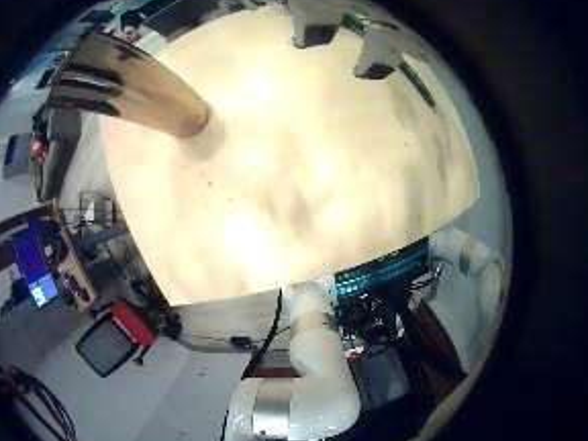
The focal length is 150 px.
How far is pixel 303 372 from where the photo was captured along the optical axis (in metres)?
0.161

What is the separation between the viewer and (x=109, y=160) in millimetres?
213

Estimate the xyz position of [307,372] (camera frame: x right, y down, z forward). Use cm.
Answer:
(4.0, 20.0, 15.4)

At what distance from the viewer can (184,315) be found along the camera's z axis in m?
1.068

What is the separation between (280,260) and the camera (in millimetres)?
322

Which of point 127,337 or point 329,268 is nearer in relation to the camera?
point 329,268

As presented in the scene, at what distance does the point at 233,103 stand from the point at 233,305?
1323 mm

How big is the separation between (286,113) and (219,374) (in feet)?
6.038

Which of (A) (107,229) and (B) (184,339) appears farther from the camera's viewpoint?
(B) (184,339)

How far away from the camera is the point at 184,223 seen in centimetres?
28.4

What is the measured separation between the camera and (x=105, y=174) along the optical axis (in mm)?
725

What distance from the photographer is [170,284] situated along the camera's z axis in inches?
12.16

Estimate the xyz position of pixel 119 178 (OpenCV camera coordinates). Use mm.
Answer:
(-459, -147, 232)

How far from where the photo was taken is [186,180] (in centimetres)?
26.8

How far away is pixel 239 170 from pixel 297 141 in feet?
0.397

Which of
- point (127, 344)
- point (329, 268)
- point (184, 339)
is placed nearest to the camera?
point (329, 268)

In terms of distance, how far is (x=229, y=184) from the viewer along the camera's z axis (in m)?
0.282

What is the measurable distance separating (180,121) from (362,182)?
0.348 metres

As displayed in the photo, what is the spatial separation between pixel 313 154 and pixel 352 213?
134mm

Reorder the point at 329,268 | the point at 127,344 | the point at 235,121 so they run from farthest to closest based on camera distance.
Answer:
the point at 127,344, the point at 329,268, the point at 235,121

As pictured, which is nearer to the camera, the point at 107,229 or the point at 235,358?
the point at 107,229

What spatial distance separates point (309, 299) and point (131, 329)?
1513mm

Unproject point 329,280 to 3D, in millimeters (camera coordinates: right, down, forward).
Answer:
(95, 144, 377)
